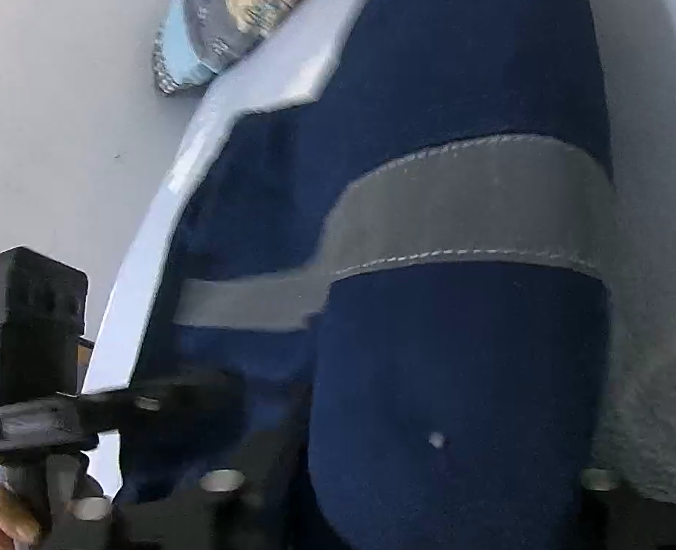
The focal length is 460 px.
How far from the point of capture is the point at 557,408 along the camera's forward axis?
2.90 inches

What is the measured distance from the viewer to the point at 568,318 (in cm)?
7.9

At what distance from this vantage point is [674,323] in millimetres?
104

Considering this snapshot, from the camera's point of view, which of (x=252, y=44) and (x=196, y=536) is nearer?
(x=196, y=536)

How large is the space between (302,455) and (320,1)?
1.919 ft

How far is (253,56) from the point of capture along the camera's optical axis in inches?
26.98

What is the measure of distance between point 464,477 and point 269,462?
0.128 ft

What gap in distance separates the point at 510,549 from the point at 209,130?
0.728 meters

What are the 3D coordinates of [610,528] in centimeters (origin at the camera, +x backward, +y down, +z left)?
(-5.6, 4.2, -4.2)

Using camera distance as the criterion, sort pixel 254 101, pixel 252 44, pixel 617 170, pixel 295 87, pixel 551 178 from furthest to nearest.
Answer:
pixel 252 44 → pixel 254 101 → pixel 295 87 → pixel 617 170 → pixel 551 178

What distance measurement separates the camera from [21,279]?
0.227 m

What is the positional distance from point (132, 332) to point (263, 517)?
59.0cm

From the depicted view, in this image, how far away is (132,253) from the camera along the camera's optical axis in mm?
820

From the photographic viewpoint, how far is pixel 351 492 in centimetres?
8.1

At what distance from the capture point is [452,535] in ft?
0.225

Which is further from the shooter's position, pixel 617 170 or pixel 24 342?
pixel 24 342

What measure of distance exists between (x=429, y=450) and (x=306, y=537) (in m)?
0.033

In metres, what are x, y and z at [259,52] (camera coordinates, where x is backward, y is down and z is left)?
(-0.666, -0.351, 0.135)

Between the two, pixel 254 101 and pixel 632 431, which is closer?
pixel 632 431

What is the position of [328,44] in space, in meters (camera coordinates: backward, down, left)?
(-0.420, -0.230, 0.016)

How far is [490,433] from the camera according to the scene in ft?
0.241

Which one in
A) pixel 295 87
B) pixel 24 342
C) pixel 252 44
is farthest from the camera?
pixel 252 44

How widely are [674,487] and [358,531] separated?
8.5 centimetres
